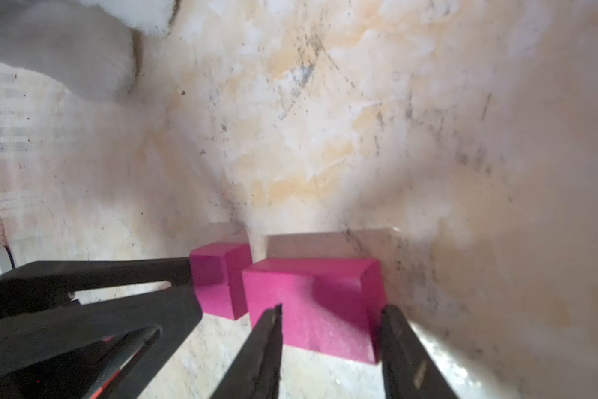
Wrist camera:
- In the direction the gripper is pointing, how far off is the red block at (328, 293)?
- 0.010 m
